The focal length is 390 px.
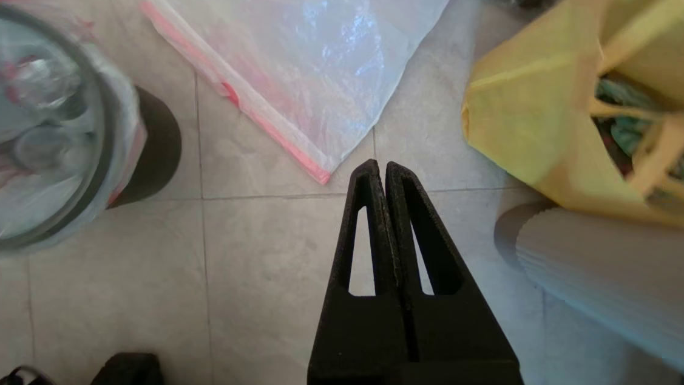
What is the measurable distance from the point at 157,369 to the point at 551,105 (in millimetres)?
736

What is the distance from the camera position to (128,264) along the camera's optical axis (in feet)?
2.25

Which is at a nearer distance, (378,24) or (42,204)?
(42,204)

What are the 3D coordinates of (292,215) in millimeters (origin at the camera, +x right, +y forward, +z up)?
(-87, 683, -41)

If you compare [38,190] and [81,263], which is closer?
[38,190]

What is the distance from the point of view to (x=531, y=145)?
0.54 m

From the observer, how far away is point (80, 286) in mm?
684

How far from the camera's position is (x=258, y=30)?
62.3 cm

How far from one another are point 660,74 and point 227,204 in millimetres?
650

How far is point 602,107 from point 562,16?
11.9 cm

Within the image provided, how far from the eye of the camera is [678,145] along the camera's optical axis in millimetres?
363

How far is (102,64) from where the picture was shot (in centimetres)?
40.8

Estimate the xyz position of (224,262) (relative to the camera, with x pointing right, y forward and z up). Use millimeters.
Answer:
(-208, 688, -124)

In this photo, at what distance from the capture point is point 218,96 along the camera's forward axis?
660 mm

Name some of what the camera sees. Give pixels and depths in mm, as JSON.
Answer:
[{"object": "yellow fabric bag", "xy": [558, 109], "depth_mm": 479}]

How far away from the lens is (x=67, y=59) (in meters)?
0.41

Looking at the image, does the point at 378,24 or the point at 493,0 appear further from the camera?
the point at 493,0

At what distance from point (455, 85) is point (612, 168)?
35.4 cm
